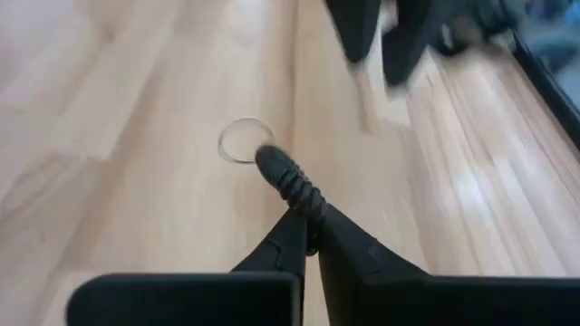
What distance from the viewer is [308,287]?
0.650ft

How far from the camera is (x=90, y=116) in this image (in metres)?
0.23

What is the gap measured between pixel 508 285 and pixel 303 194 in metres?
0.07

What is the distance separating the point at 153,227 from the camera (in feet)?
0.64

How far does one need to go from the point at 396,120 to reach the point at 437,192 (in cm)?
9.1

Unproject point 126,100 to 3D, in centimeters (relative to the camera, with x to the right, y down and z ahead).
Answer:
(-13.8, -5.5, 24.9)

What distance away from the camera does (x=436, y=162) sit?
0.987 feet

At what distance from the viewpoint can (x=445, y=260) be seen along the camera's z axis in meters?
0.24

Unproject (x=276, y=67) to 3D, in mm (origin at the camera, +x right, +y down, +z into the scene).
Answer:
(-12, -108, 326)

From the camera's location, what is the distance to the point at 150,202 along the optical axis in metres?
0.20

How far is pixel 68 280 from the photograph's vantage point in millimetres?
167

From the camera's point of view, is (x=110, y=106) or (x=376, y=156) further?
(x=376, y=156)

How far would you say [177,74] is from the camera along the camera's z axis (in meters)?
0.28

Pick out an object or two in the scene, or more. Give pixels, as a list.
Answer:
- black rubber band (287,182)
- thin pale ring (243,139)

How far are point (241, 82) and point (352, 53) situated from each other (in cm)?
16.9

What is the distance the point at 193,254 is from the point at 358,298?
0.510 ft

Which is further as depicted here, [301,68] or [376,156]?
[301,68]
